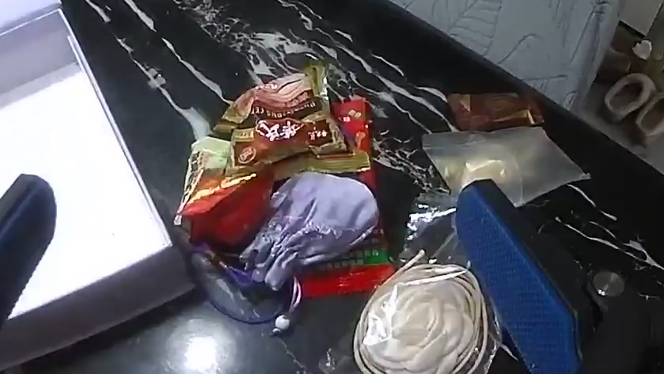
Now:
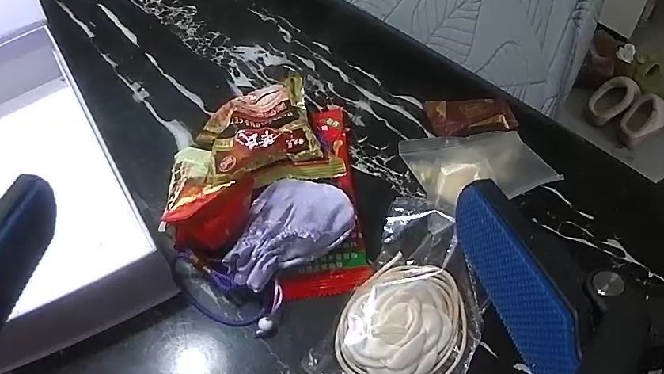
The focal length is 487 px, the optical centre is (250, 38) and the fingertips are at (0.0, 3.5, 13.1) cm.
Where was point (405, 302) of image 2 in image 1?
[426, 302]
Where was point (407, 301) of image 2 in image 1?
[429, 301]
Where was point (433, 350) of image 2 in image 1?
[453, 352]
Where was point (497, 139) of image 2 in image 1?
[522, 135]
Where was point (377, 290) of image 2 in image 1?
[398, 289]
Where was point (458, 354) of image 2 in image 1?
[478, 357]
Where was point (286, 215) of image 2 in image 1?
[308, 210]
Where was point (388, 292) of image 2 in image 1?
[410, 292]
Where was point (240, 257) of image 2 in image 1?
[258, 253]
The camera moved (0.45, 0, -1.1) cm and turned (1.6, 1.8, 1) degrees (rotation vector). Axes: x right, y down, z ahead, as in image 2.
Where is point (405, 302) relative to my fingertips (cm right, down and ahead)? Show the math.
In image 1: (426, 302)
Lens distortion: too large to triangulate
Depth ≈ 22.4 cm
Right of the camera ≈ 8.3 cm
Down from the camera ≈ 14.2 cm
Offset = (right, down, depth) - fingertips = (8.3, 14.2, 22.4) - (0.0, 3.5, 13.1) = (8.3, 10.7, 9.3) cm
Would the fingertips close on that exact spot? no
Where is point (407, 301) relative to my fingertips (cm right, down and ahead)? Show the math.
In image 1: (429, 301)
Lens distortion: too large to triangulate
Depth ≈ 22.5 cm
Right of the camera ≈ 8.5 cm
Down from the camera ≈ 14.2 cm
Offset = (right, down, depth) - fingertips = (8.5, 14.2, 22.5) - (0.0, 3.5, 13.1) = (8.5, 10.7, 9.4) cm
Would the fingertips close on that exact spot? no
